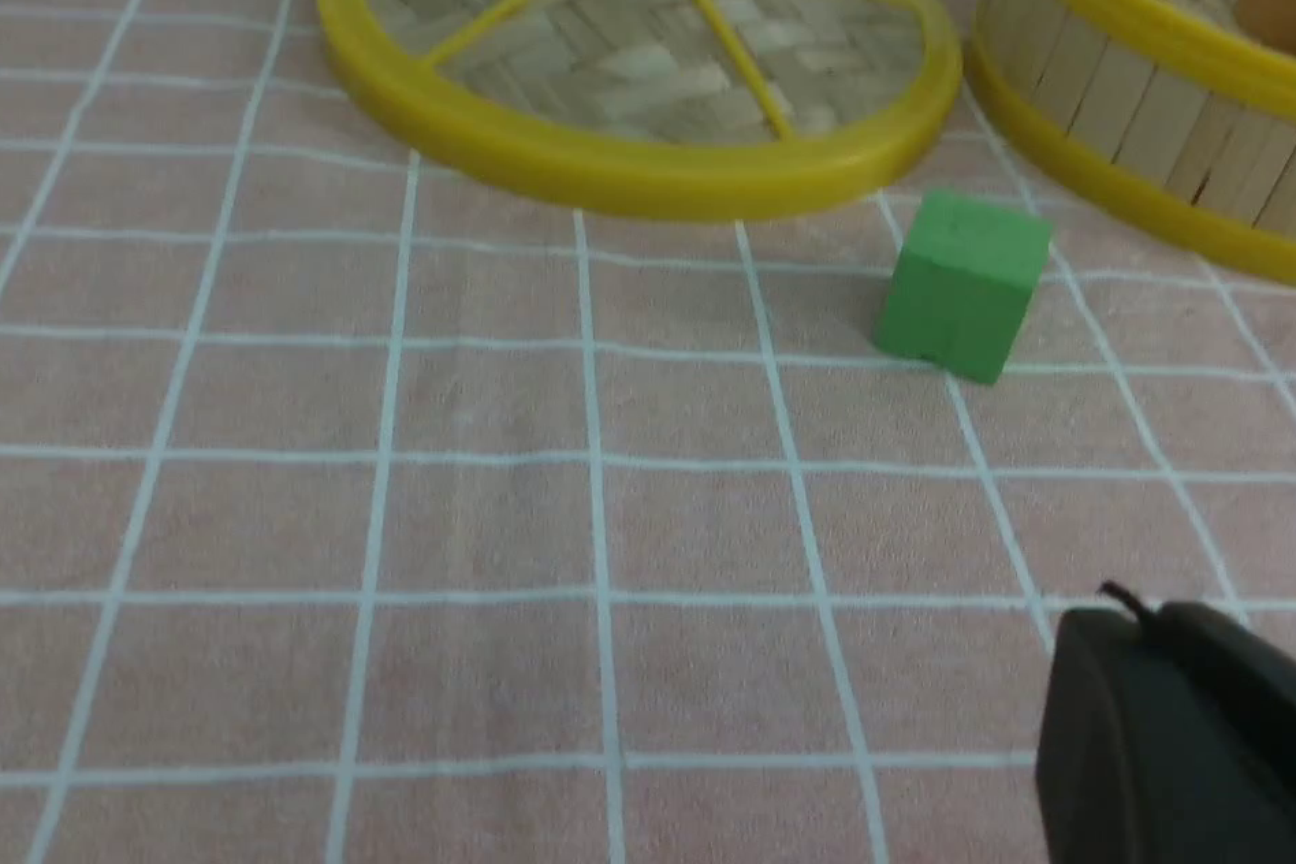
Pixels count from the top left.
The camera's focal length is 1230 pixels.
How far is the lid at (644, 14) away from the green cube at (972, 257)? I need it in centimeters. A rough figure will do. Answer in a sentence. The green cube at (972, 257) lies at a distance from the lid at (644, 14) of about 14 cm.
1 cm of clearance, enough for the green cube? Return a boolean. False
